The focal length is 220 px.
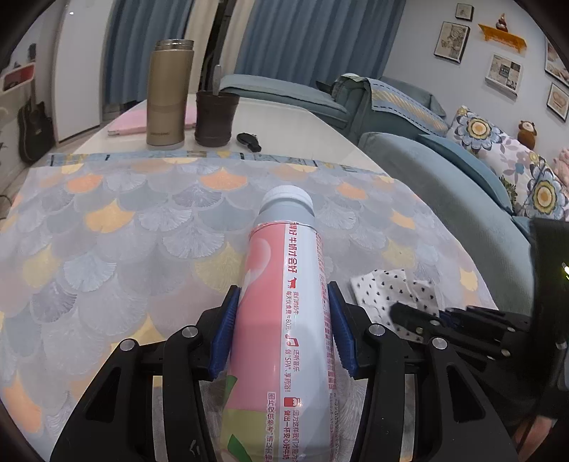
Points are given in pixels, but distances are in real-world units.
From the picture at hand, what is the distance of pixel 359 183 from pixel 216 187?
0.239 meters

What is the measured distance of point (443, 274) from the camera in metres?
0.234

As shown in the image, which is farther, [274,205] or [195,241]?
[195,241]

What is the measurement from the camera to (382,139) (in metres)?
0.846

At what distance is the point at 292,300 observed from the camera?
9.2cm

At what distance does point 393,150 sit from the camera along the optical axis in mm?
791

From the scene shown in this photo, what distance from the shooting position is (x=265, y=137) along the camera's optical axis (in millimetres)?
425

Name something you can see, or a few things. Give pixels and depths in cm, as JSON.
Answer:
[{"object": "black key fob", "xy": [249, 140], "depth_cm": 36.7}, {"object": "dark brown cup", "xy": [216, 117], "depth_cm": 30.9}, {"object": "patterned tablecloth", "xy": [125, 231], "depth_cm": 16.4}, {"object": "pink notebook", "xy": [132, 124], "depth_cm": 34.2}, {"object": "blue-grey sofa", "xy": [445, 199], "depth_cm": 58.0}, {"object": "gold thermos", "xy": [170, 96], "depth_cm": 25.0}]

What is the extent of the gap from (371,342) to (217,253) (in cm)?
14.1

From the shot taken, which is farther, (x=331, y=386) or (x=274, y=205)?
(x=274, y=205)

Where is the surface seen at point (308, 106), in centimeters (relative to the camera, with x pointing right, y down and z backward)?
(12.6, -65.9, -97.6)

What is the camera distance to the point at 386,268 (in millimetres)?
216

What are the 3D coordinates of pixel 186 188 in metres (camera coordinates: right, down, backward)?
(-0.113, -0.055, -0.231)

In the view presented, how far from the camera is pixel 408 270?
0.728 feet

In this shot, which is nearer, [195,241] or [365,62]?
[195,241]

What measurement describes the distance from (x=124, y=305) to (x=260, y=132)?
43.8cm

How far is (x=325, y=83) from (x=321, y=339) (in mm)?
1842

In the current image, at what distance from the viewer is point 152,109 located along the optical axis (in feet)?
0.834
